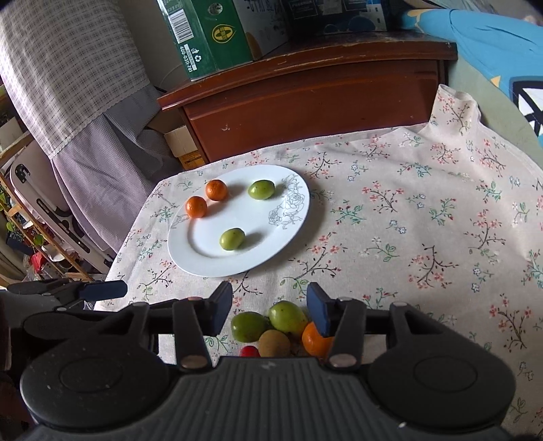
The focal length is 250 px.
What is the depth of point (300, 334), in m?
0.202
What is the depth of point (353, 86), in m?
0.329
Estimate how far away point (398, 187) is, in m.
0.295
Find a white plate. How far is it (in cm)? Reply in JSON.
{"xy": [207, 261], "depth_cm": 30.0}
